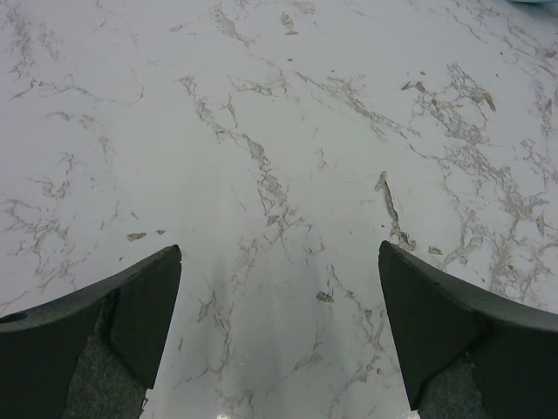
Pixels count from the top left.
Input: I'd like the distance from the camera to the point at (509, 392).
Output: ~6.6 cm
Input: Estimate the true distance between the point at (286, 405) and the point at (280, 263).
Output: ~7.9 cm
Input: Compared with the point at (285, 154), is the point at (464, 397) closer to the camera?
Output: yes
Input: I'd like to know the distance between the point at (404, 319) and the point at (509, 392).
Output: ~5.2 cm
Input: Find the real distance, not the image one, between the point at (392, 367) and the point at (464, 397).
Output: ~11.8 cm
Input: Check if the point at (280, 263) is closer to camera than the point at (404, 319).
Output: no
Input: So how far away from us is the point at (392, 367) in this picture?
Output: ~18.9 cm
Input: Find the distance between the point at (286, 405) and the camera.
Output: ~18.0 cm
